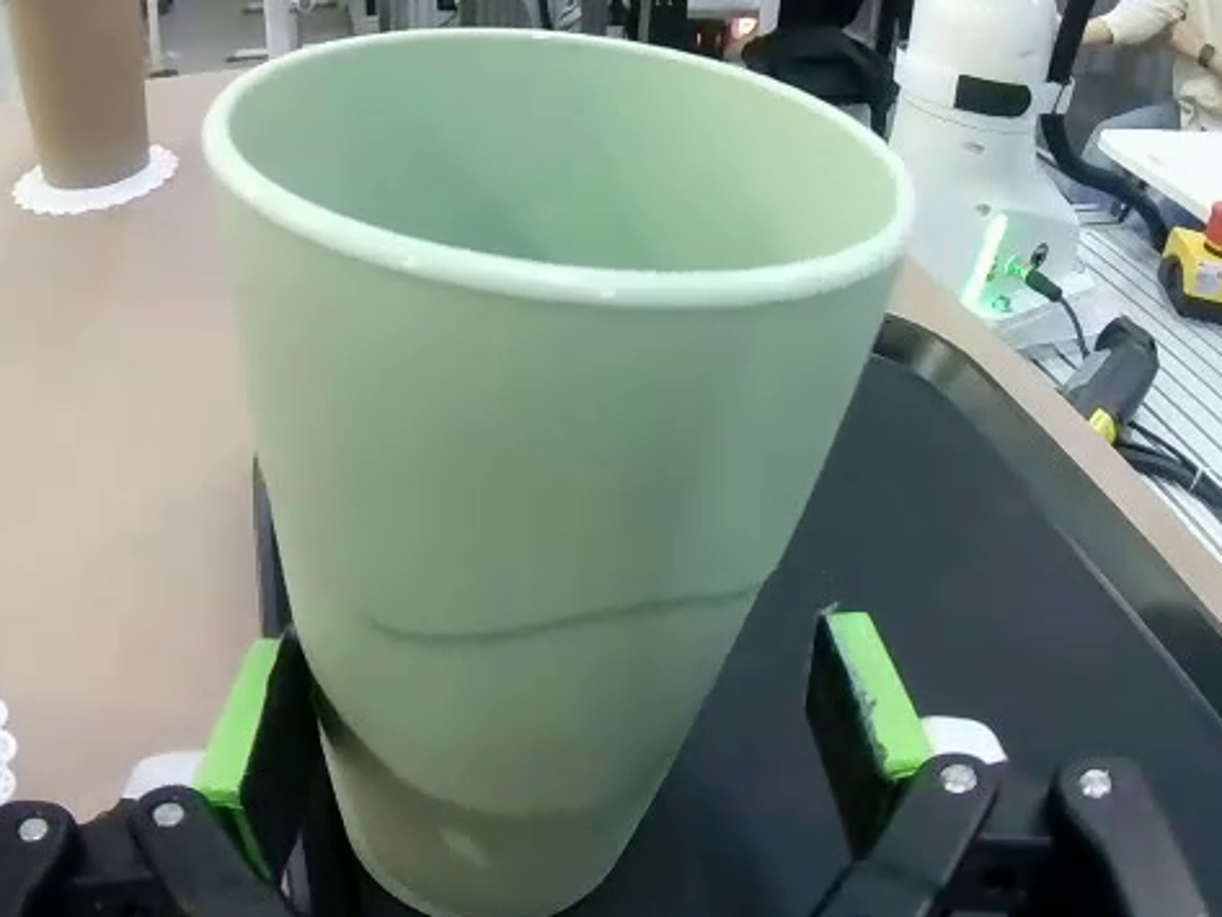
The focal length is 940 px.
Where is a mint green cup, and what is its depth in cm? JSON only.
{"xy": [564, 282], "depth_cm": 7.8}
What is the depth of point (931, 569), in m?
0.262
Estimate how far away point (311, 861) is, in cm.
16.9
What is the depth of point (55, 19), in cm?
40.8
